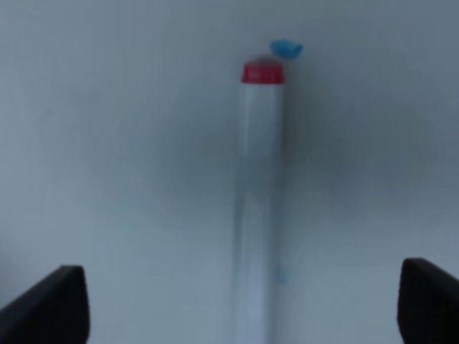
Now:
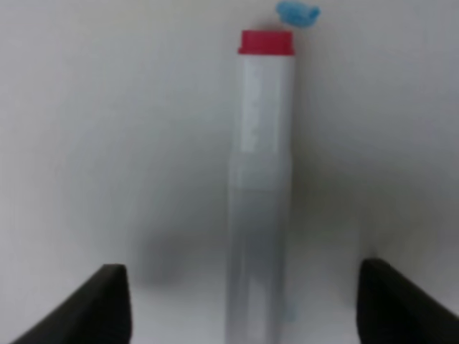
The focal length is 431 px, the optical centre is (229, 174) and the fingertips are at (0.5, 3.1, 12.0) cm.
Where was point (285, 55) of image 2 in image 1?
[277, 83]
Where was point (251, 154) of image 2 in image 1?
[250, 156]
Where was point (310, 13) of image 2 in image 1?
[296, 48]
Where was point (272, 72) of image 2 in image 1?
[267, 96]
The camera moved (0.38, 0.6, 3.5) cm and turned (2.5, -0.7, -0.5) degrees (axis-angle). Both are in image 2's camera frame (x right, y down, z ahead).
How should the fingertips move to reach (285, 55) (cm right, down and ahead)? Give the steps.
Same point in image 1: (277, 83)
Lens distortion: small
Without the rotation = (277, 83) rotated by (-2.5, 0.7, 0.5) degrees = (283, 103)
Shift in y = 103 − 55 = 48 px
Pixels from centre = 103 − 174 = -71 px
Depth = (focal length × move down − pixels from centre × move ahead) ÷ shift = (431 × 0.6 − (-71) × 3.5) ÷ 48 = (258.6 − (-248.5)) ÷ 48 = 507.1 ÷ 48 = 10.6 cm
Right of the camera = (x − centre x) × depth ÷ focal length = (285 − 229) × 10.6 ÷ 431 = 1.4 cm
Down from the camera = (y − centre y) × depth ÷ focal length = (55 − 174) × 10.6 ÷ 431 = -2.9 cm
Offset = (right, down, depth) − fingertips = (1.4, -2.9, 10.6) − (0.5, 3.1, 12.0) = (0.9, -6.0, -1.4) cm
Between the fingers? no
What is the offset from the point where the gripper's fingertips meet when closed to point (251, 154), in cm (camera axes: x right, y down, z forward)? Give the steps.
Same point in image 1: (250, 156)
Lens distortion: small
Without the rotation = (250, 156) rotated by (-2.5, 0.7, 0.5) degrees = (255, 175)
Shift in y = 175 − 154 = 21 px
Pixels from centre = 175 − 174 = 1 px
Depth = (focal length × move down − pixels from centre × move ahead) ÷ shift = (431 × 0.6 − 1 × 3.5) ÷ 21 = (258.6 − 3.5) ÷ 21 = 255.1 ÷ 21 = 12.1 cm
Right of the camera = (x − centre x) × depth ÷ focal length = (251 − 229) × 12.1 ÷ 431 = 0.6 cm
Down from the camera = (y − centre y) × depth ÷ focal length = (154 − 174) × 12.1 ÷ 431 = -0.6 cm
Offset = (right, down, depth) − fingertips = (0.6, -0.6, 12.1) − (0.5, 3.1, 12.0) = (0.1, -3.7, 0.1) cm
Between the fingers? no
